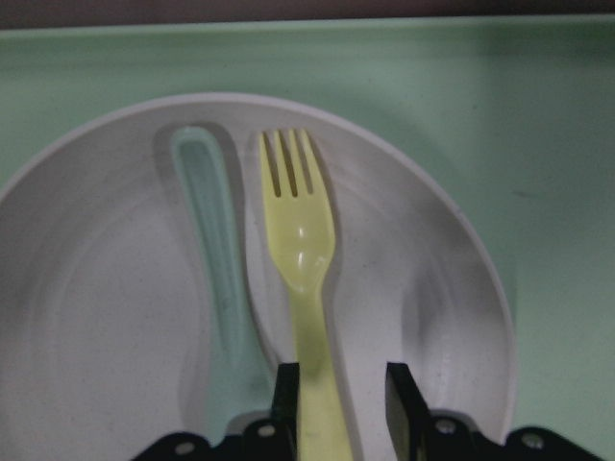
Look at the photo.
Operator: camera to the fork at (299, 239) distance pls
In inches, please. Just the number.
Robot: 6.3
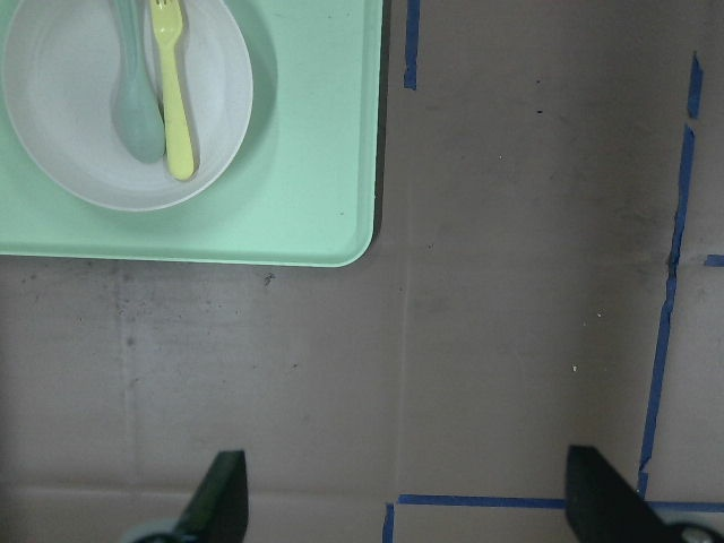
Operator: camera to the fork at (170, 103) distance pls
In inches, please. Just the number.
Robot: 16.7
